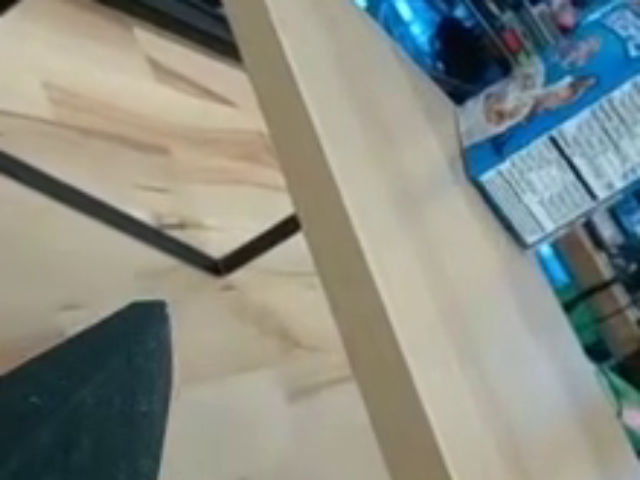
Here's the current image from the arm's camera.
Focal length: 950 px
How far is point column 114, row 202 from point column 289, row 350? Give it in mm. approximately 130 mm
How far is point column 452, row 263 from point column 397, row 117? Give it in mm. approximately 60 mm
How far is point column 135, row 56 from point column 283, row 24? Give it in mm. approximately 307 mm
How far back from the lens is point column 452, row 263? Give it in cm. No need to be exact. approximately 27 cm
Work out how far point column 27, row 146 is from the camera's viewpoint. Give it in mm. approximately 392 mm
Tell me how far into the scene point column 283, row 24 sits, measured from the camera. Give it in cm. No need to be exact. approximately 25 cm
